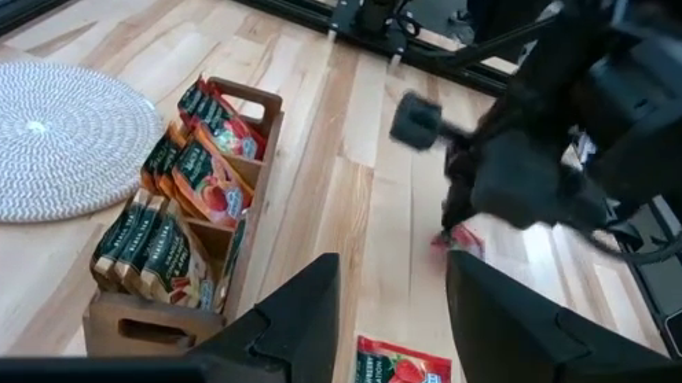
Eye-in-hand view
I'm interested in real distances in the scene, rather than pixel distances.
distance the point at (553, 317) to the point at (283, 195) = 35.9 centimeters
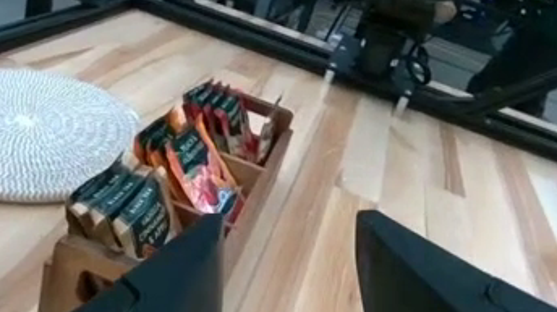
distance the point at (233, 120) to the point at (395, 156) = 24.9 centimeters
